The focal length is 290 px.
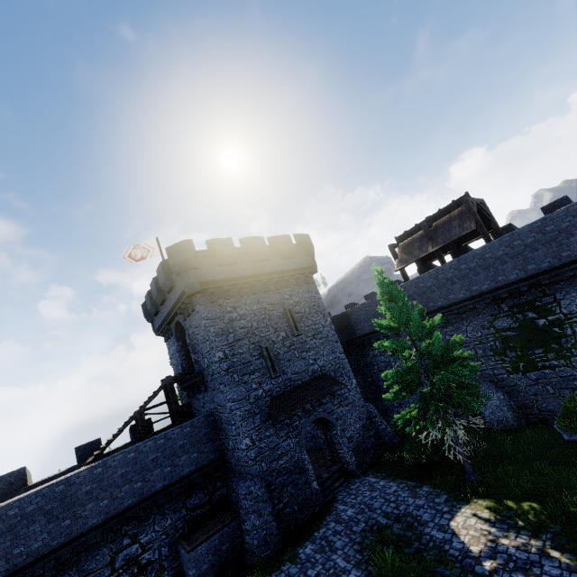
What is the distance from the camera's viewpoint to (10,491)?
15.5 metres

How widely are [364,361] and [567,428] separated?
15.0m

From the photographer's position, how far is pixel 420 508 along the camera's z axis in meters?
12.8

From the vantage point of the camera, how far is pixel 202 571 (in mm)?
13633

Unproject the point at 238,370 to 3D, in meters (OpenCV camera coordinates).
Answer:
(-2.96, 4.88, 17.08)

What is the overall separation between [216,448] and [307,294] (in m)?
12.0

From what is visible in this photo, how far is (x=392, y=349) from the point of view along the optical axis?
13695 millimetres

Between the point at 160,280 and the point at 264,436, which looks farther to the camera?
the point at 160,280

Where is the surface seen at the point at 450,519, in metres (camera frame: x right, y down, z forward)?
(6.42, 9.17, 11.44)

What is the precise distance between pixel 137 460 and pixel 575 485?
19443mm

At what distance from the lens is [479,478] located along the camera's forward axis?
1293cm

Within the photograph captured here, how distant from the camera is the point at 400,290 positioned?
14.2 m

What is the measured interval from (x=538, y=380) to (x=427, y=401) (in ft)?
28.5

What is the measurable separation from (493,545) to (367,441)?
10665mm

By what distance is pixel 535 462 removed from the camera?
1314cm

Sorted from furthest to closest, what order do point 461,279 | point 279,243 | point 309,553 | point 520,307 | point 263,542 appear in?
point 279,243 → point 461,279 → point 520,307 → point 263,542 → point 309,553

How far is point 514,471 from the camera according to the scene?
12992mm

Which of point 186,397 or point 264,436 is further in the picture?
point 186,397

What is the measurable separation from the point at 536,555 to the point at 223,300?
16.7 m

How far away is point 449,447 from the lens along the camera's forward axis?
670 inches

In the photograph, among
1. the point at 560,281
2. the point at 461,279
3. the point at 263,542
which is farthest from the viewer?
the point at 461,279

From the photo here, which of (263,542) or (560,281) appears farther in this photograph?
(560,281)

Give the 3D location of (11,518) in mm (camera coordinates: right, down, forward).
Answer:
(-11899, 9887, 12383)
